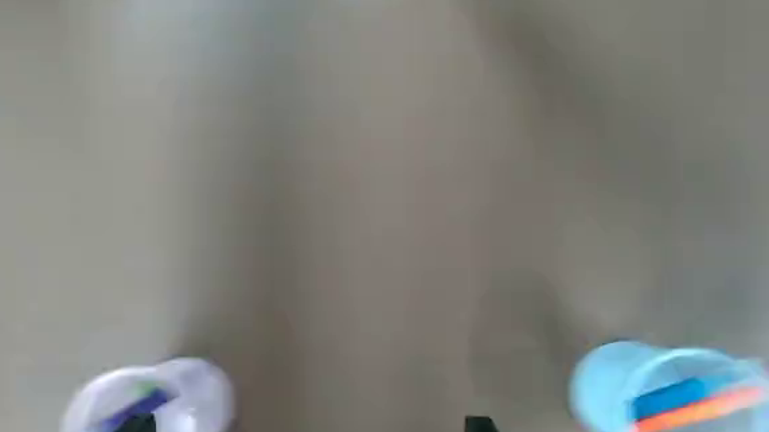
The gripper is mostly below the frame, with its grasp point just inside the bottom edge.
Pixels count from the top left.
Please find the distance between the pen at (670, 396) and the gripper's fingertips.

0.354 m.

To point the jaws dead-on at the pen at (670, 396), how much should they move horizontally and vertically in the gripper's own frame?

0.254 m to the right and 0.087 m down.

